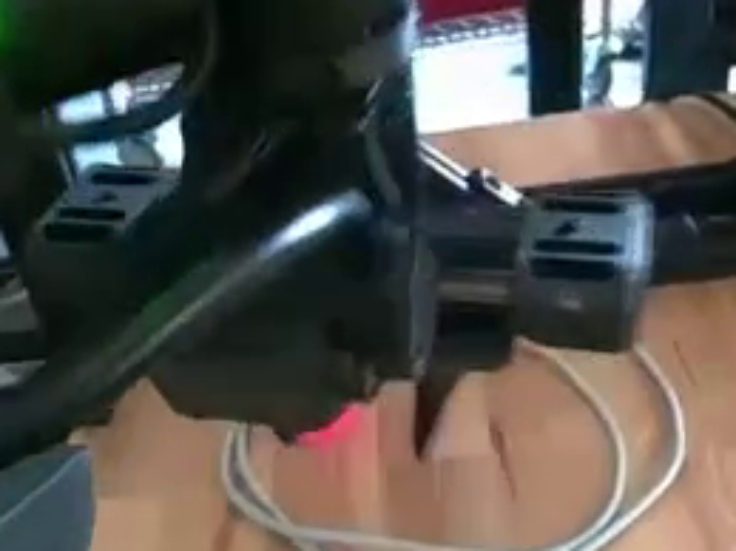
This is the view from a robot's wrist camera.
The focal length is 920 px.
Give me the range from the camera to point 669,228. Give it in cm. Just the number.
44.1
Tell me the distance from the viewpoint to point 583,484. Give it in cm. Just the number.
34.2
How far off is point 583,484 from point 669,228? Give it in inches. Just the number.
6.1
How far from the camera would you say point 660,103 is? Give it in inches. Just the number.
23.0
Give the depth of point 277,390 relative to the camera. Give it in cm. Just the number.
19.7
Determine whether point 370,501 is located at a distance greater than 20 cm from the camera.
Yes.
